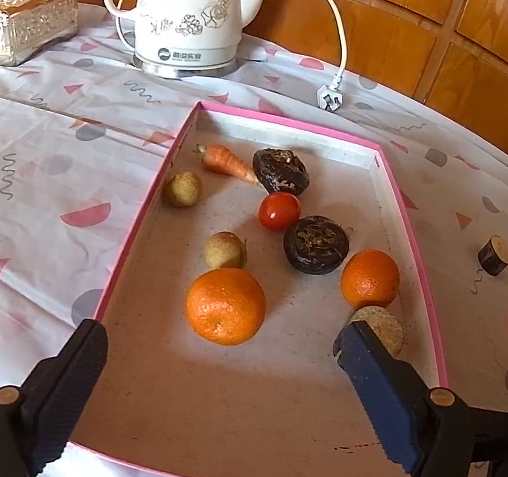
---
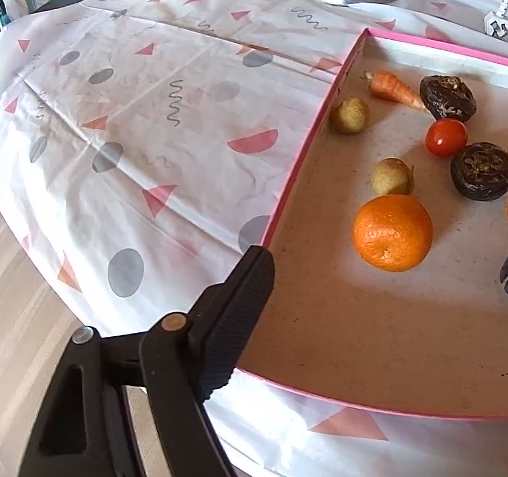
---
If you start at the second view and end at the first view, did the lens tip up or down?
up
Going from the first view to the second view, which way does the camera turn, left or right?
left
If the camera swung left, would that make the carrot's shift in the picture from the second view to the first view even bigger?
no
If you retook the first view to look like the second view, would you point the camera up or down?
down
